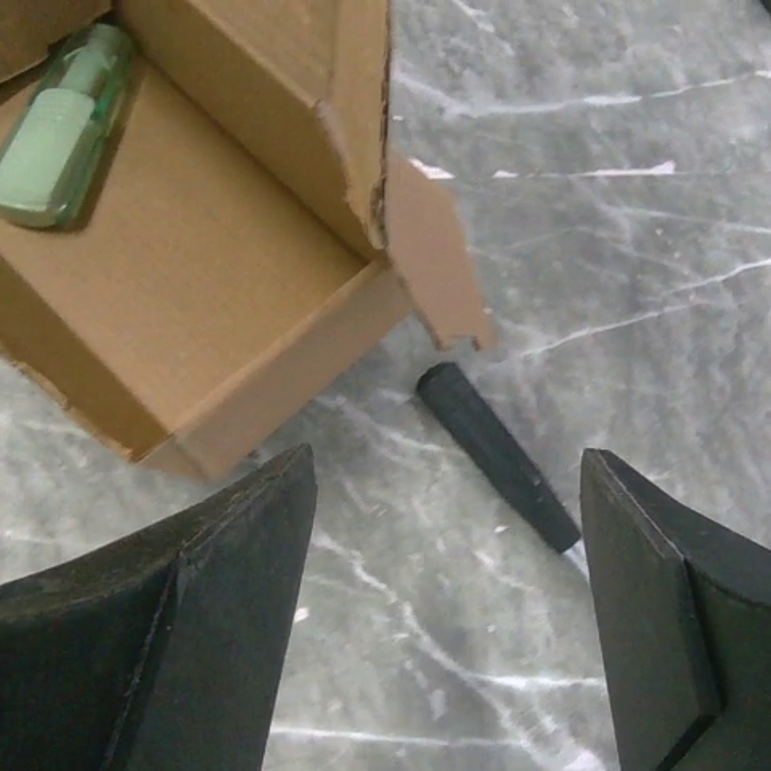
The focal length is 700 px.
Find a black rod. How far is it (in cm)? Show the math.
Position in the image: (497, 458)
Opposite edges: (429, 370), (569, 548)
Span in the image = √((569 − 429)² + (548 − 370)²) = 226 px
Physical span ≈ 8.1 cm
Distance from the camera = focal length × physical span ÷ span in the image = 700 × 8.1 ÷ 226 = 25.1 cm
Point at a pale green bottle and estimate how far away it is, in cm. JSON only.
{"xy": [58, 137], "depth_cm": 23.1}
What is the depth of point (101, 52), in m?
0.246
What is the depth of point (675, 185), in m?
0.329
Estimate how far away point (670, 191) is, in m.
0.327
